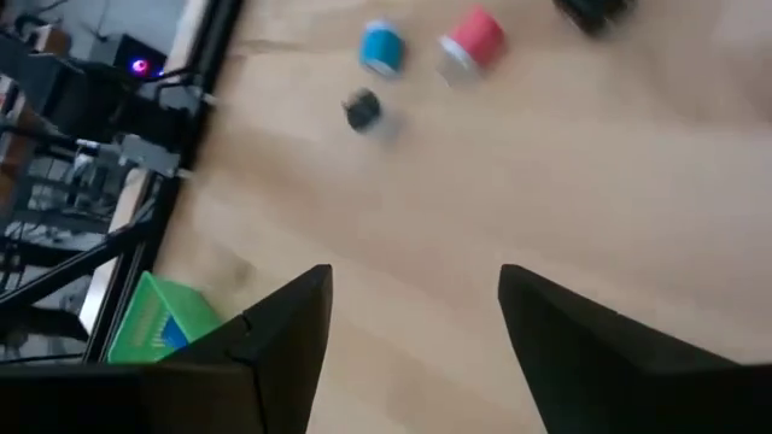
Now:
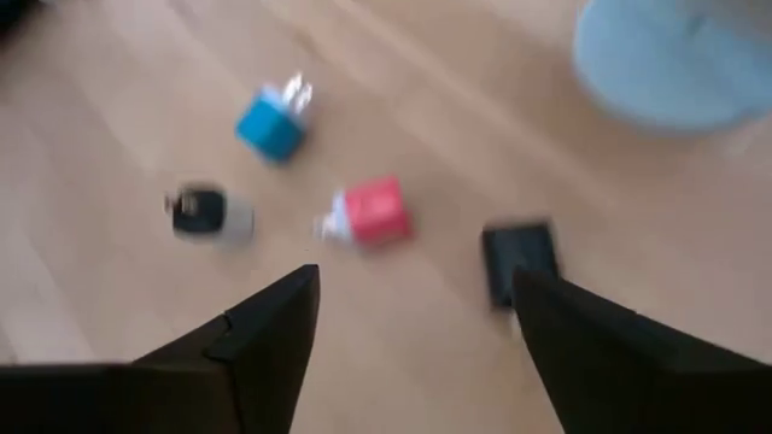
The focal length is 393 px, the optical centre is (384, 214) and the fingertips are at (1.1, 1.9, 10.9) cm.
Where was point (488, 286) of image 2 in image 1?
[579, 25]
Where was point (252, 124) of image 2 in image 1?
[370, 48]
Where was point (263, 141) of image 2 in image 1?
[381, 54]
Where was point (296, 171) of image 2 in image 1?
[410, 69]
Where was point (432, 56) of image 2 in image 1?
out of view
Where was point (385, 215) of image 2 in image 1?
[482, 27]
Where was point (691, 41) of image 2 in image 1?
out of view
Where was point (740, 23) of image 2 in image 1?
out of view
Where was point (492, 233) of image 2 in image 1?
out of view
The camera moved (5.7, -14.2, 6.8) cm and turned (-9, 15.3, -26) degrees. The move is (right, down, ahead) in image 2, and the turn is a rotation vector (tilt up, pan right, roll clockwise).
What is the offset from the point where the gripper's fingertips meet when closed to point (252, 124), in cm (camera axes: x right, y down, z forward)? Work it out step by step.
In image 1: (370, 48)
Lens distortion: small
Corrected for the turn = (370, 48) rotated by (9, -15.3, 26) degrees = (358, -46)
Parallax in y = -46 - 124 = -170 px
Pixels from centre = -46 - 214 = -260 px
Depth = (focal length · move down - pixels from centre · move ahead) / parallax = (393 · (-14.2) - (-260) · 6.8) / (-170) = (-5580.6 - (-1768)) / (-170) = -3812.6 / (-170) = 22.4 cm
Right of the camera = (x - centre x) · depth / focal length = (252 - 384) · 22.4 / 393 = -7.5 cm
Down from the camera = (y - centre y) · depth / focal length = (124 - 214) · 22.4 / 393 = -5.1 cm
Offset = (right, down, depth) - fingertips = (-7.5, -5.1, 22.4) - (1.1, 1.9, 10.9) = (-8.6, -7.0, 11.5) cm
Between the fingers? no
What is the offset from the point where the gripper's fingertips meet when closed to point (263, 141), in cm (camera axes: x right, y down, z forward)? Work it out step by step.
In image 1: (381, 54)
Lens distortion: small
Corrected for the turn = (381, 54) rotated by (9, -15.3, 26) degrees = (366, -32)
Parallax in y = -32 - 141 = -173 px
Pixels from centre = -32 - 214 = -246 px
Depth = (focal length · move down - pixels from centre · move ahead) / parallax = (393 · (-14.2) - (-246) · 6.8) / (-173) = (-5580.6 - (-1672.8)) / (-173) = -3907.8 / (-173) = 22.6 cm
Right of the camera = (x - centre x) · depth / focal length = (263 - 384) · 22.6 / 393 = -7.0 cm
Down from the camera = (y - centre y) · depth / focal length = (141 - 214) · 22.6 / 393 = -4.2 cm
Offset = (right, down, depth) - fingertips = (-7.0, -4.2, 22.6) - (1.1, 1.9, 10.9) = (-8.1, -6.1, 11.7) cm
Between the fingers? no
